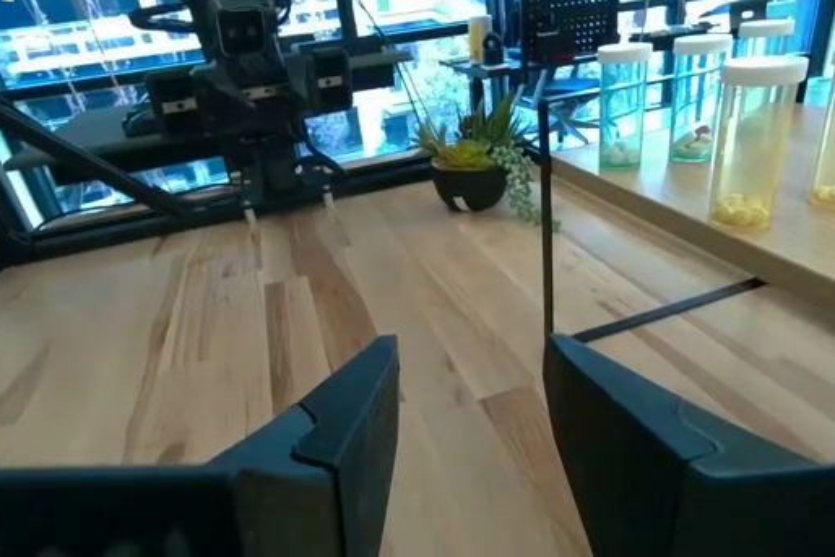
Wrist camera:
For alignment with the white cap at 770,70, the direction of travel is right.
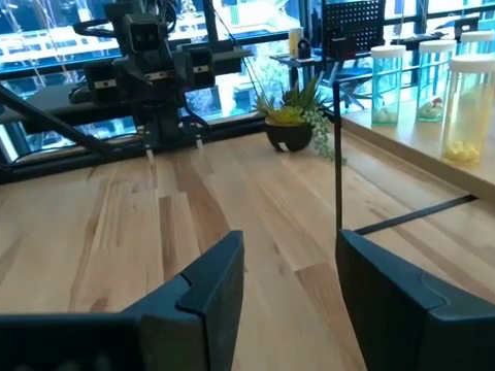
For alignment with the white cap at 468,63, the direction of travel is right.
